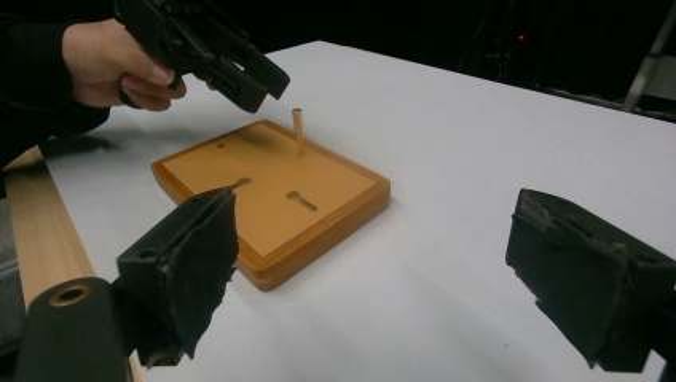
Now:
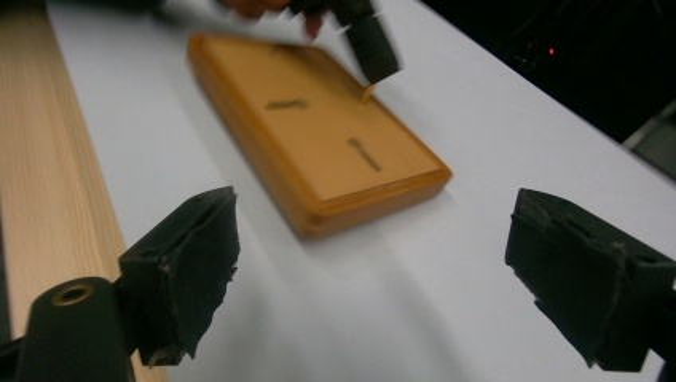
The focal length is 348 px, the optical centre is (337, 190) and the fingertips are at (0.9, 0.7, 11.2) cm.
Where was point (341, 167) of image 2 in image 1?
[280, 221]
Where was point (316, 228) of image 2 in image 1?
[263, 281]
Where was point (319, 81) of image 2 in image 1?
[261, 153]
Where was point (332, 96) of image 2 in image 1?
[272, 161]
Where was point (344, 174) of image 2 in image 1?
[283, 226]
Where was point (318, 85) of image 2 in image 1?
[260, 156]
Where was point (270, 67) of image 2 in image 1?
[218, 158]
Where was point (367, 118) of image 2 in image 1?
[305, 167]
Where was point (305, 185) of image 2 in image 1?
[249, 249]
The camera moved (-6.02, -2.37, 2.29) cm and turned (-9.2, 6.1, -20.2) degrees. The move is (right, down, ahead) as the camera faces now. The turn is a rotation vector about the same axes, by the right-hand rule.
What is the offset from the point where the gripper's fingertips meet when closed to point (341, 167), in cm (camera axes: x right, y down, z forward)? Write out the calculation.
In image 1: (280, 221)
Lens distortion: small
Without the rotation = (280, 221) rotated by (9.2, -6.1, 20.2) degrees = (244, 137)
Shift in x = 244 - 341 = -97 px
Pixels from centre = 244 - 337 = -93 px
Depth = (focal length × move right - pixels from centre × move ahead) / shift = (348 × (-6.02) - (-93) × 2.29) / (-97) = (-2094.96 - (-212.97)) / (-97) = -1881.99 / (-97) = 19.4 cm
Right of the camera = (x - centre x) × depth / focal length = (341 - 337) × 19.4 / 348 = 0.2 cm
Down from the camera = (y - centre y) × depth / focal length = (167 - 190) × 19.4 / 348 = -1.3 cm
From the fingertips = (right, down, depth) - fingertips = (0.2, -1.3, 19.4) - (0.9, 0.7, 11.2) = (-0.7, -2.0, 8.2) cm
Between the fingers? no
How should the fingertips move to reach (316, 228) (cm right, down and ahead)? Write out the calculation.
In image 1: (263, 281)
Lens distortion: small
Without the rotation = (263, 281) rotated by (9.2, -6.1, 20.2) degrees = (208, 189)
Shift in x = 208 - 316 = -108 px
Pixels from centre = 208 - 337 = -129 px
Depth = (focal length × move right - pixels from centre × move ahead) / shift = (348 × (-6.02) - (-129) × 2.29) / (-108) = (-2094.96 - (-295.41)) / (-108) = -1799.55 / (-108) = 16.7 cm
Right of the camera = (x - centre x) × depth / focal length = (316 - 337) × 16.7 / 348 = -1.0 cm
Down from the camera = (y - centre y) × depth / focal length = (228 - 190) × 16.7 / 348 = 1.8 cm
From the fingertips = (right, down, depth) - fingertips = (-1.0, 1.8, 16.7) - (0.9, 0.7, 11.2) = (-1.9, 1.1, 5.5) cm
Between the fingers? no
